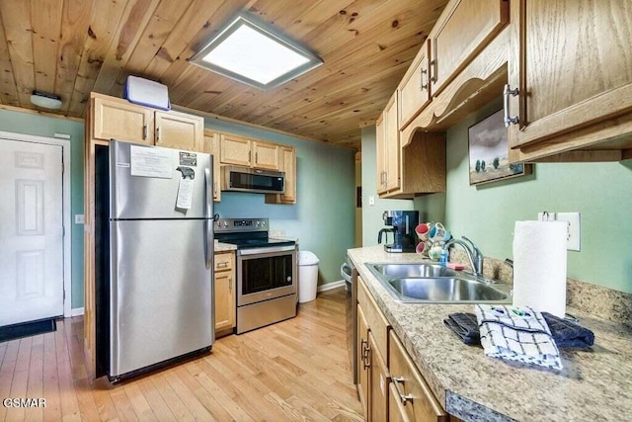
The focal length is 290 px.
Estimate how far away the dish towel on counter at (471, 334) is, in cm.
67.1
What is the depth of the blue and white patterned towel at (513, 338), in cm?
61.7
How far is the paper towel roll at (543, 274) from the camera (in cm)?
79.1
